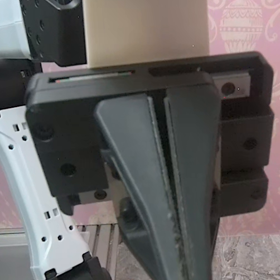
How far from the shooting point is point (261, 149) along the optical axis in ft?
0.549

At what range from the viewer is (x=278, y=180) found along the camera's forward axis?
2.611 ft

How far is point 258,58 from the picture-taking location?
0.159 m

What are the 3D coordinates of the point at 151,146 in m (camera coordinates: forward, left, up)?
(0.128, -0.005, -0.003)

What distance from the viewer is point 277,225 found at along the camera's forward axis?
0.834m

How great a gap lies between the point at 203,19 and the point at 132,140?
5.6 centimetres

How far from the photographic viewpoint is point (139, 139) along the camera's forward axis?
13.0cm

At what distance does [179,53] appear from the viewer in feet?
0.523

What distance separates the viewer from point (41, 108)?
0.143 m

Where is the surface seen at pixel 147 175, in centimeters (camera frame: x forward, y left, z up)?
(12.2, -0.4, -1.1)

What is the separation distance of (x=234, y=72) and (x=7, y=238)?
0.741 metres

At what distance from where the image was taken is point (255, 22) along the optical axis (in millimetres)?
692

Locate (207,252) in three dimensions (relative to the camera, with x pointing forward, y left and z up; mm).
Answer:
(106, -20, -31)

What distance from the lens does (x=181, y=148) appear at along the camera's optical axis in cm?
12.7
